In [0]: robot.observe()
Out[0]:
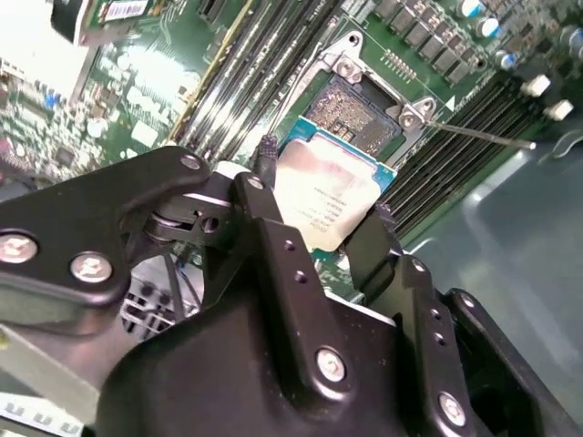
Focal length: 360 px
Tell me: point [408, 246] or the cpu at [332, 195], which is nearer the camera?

The cpu at [332, 195].

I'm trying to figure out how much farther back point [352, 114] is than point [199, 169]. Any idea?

~103 mm.

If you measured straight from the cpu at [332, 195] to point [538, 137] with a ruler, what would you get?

~150 mm.

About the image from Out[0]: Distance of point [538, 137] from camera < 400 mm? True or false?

True.

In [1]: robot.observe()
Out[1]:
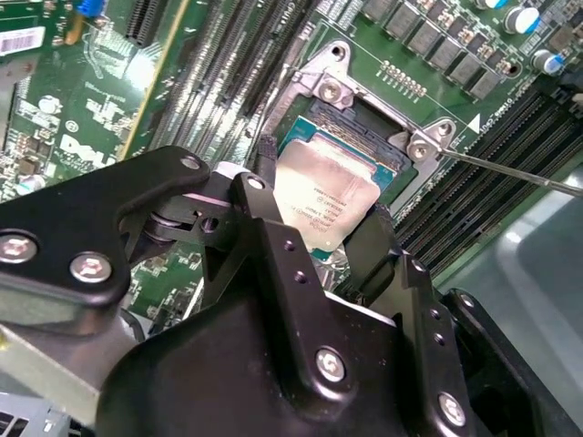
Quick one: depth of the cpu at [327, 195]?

~144 mm.

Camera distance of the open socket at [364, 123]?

~154 mm.

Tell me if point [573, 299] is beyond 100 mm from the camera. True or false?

True.

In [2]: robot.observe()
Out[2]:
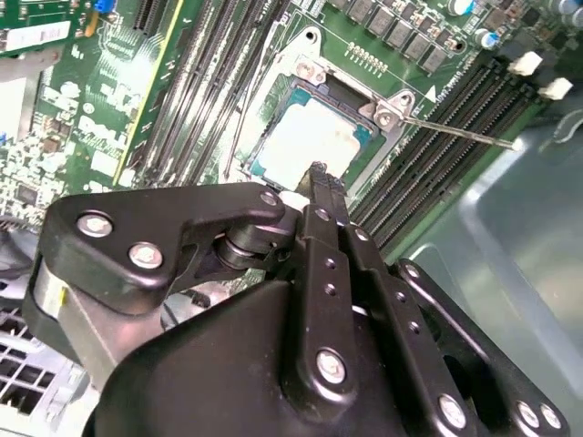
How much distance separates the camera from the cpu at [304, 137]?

~185 mm.

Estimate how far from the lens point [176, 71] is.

~171 mm.

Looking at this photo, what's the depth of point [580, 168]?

~154 mm.

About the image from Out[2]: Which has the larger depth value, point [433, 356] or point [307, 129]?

Point [307, 129].

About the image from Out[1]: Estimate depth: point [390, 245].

~127 mm.

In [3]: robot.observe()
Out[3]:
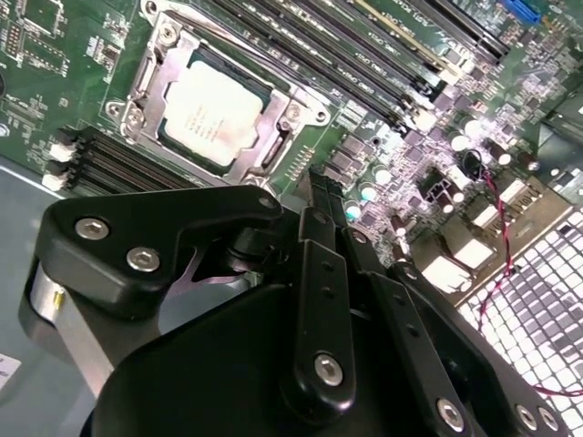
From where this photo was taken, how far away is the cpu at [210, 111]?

~180 mm.

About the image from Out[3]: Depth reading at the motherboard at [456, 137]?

~179 mm.

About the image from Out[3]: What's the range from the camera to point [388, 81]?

~173 mm.

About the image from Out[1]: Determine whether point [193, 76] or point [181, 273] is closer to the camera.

Point [193, 76].

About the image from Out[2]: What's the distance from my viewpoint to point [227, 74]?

~175 mm.

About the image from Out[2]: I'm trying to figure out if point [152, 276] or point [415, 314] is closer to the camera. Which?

Point [152, 276].

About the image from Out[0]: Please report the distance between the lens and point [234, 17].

~183 mm.

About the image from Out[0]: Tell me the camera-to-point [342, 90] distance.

~199 mm.

